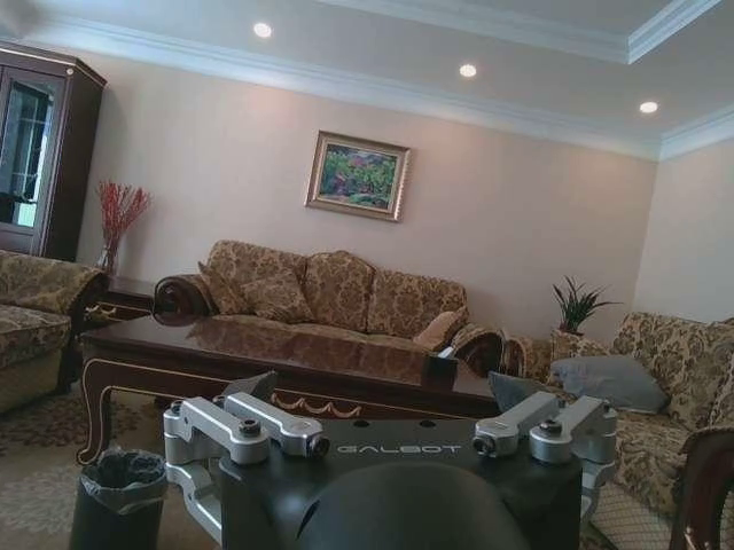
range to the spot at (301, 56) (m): 3.6
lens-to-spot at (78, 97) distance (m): 3.4
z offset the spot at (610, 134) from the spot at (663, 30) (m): 1.3
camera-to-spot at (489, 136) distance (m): 3.8
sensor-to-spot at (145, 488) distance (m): 1.2
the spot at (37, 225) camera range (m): 3.3
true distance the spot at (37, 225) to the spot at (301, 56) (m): 2.4
